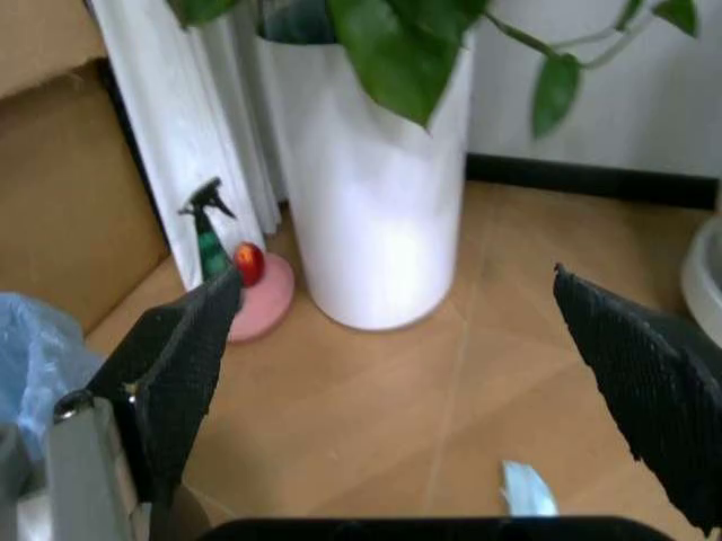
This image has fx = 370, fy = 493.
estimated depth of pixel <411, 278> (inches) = 26.8
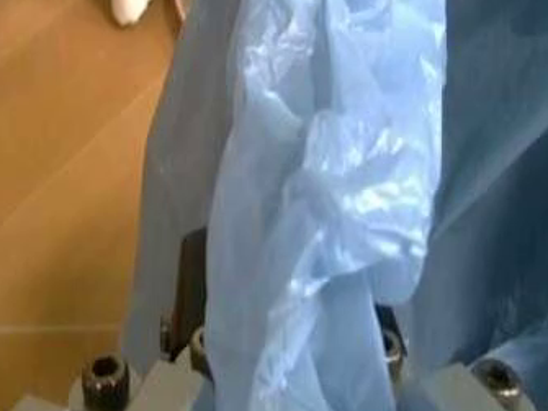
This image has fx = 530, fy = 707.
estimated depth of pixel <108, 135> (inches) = 21.2
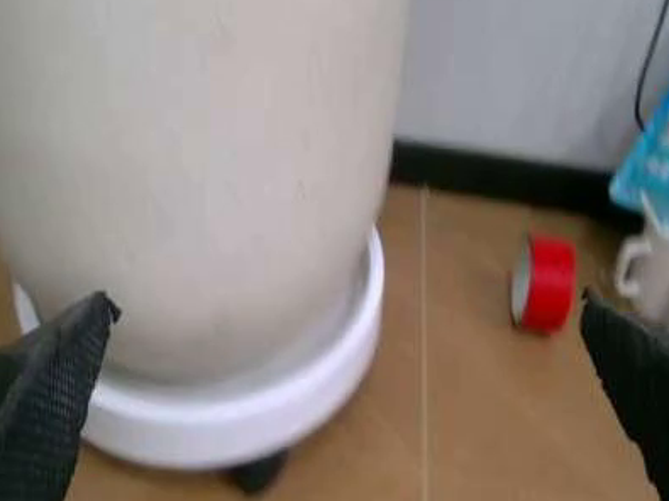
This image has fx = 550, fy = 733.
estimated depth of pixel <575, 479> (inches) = 22.6
